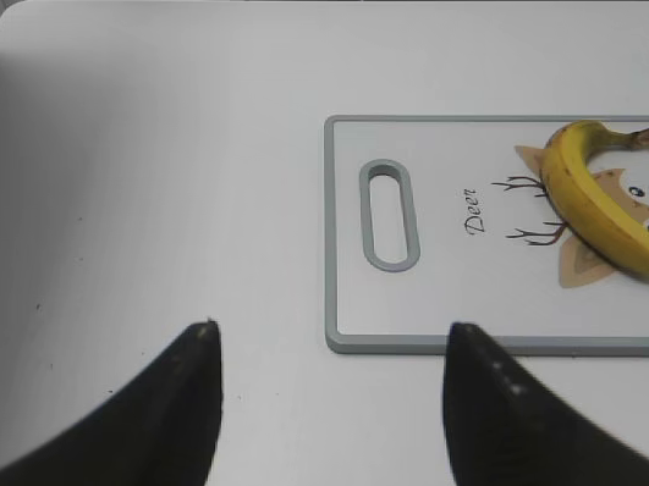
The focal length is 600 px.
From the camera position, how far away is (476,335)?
0.368 feet

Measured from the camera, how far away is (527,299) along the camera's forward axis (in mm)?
412

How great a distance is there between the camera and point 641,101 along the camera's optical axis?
0.550 meters

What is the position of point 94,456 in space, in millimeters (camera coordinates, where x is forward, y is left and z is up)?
(75, 28, -26)

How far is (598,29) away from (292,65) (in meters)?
0.325

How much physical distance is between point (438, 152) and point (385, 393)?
220mm

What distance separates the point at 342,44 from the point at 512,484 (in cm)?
58.1

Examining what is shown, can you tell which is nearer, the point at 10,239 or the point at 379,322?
the point at 379,322

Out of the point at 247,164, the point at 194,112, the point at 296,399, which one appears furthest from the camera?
the point at 194,112

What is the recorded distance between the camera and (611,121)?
52.9 centimetres

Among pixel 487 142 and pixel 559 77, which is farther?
pixel 559 77

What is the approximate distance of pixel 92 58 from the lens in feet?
1.971

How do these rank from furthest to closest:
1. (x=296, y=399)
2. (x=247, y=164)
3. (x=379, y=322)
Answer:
1. (x=247, y=164)
2. (x=379, y=322)
3. (x=296, y=399)

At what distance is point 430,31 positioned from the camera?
0.627m

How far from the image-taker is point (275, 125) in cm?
53.3

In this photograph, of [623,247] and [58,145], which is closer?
[623,247]

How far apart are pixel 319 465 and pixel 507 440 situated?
0.283m

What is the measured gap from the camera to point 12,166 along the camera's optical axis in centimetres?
50.1

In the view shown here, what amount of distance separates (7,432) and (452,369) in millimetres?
337

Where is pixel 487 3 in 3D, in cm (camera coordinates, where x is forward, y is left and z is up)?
(66.3, -18.2, 26.9)

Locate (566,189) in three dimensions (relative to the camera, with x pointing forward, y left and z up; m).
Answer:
(0.441, -0.177, 0.039)

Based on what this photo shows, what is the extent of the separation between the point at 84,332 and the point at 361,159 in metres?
0.248

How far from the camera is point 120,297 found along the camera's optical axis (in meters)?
0.420
